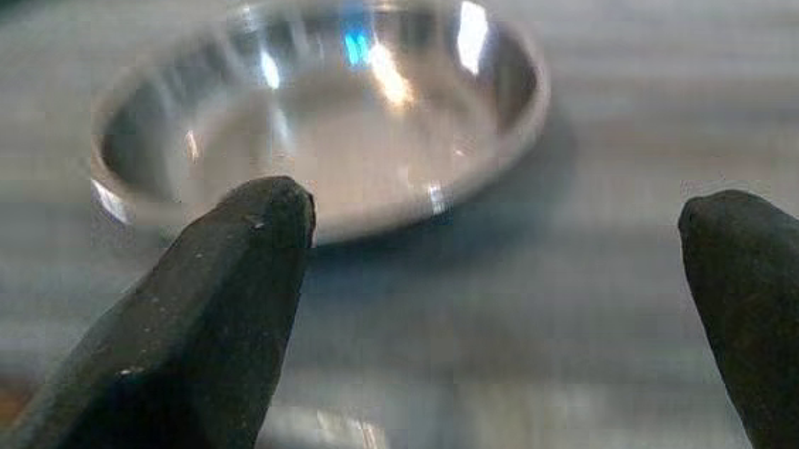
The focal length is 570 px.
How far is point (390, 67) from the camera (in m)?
0.237
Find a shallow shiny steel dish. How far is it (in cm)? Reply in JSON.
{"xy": [394, 101], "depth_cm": 22.8}
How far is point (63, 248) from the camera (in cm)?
18.5
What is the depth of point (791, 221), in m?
0.079
